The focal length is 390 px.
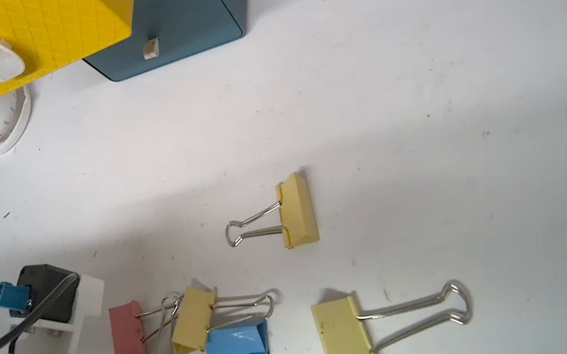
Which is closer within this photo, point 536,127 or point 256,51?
point 536,127

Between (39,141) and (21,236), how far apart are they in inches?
5.01

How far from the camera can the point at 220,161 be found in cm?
36.7

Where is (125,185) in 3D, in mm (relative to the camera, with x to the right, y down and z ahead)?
(-175, 9, 404)

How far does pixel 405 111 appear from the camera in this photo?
0.317 meters

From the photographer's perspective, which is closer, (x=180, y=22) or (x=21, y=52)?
(x=21, y=52)

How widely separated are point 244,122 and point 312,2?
0.414 ft

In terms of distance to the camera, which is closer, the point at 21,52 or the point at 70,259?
the point at 21,52

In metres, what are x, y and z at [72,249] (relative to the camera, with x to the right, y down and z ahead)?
(-0.240, 0.076, 0.404)

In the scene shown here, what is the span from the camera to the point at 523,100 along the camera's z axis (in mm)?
289

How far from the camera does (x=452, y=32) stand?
1.070 feet

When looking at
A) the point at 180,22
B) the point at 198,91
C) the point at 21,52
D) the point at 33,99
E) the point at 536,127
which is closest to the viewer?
the point at 21,52

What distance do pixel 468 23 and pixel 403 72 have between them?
55mm

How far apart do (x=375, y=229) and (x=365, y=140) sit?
0.069 metres

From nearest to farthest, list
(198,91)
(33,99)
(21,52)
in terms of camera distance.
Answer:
(21,52)
(198,91)
(33,99)

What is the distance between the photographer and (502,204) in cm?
27.0

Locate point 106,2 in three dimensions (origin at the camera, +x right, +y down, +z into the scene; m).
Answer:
(-0.103, -0.094, 0.217)

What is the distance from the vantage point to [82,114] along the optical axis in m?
0.475

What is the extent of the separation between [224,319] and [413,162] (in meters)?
0.186

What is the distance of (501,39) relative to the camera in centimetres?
31.0

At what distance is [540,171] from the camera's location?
10.63 inches

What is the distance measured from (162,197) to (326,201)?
0.556ft

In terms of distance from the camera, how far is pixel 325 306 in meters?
0.268
